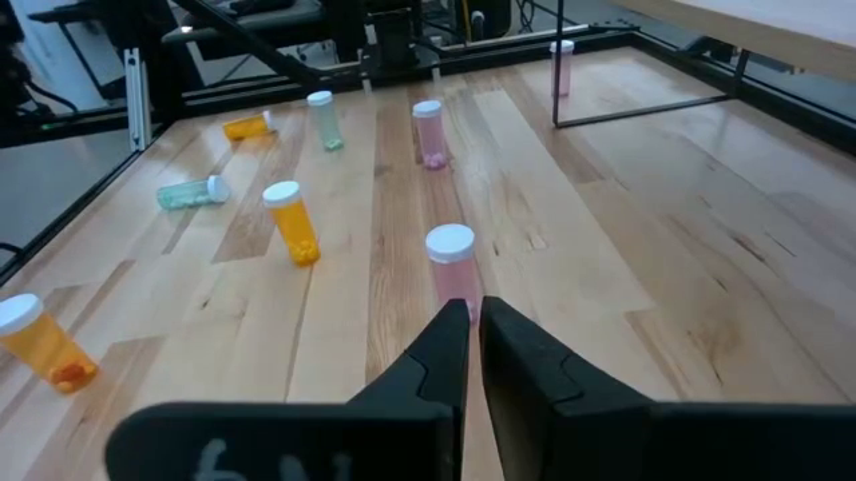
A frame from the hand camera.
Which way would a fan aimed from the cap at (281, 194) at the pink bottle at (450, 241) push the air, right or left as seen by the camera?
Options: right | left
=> right
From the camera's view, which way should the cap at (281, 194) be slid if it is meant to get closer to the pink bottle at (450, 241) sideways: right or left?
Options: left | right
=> right
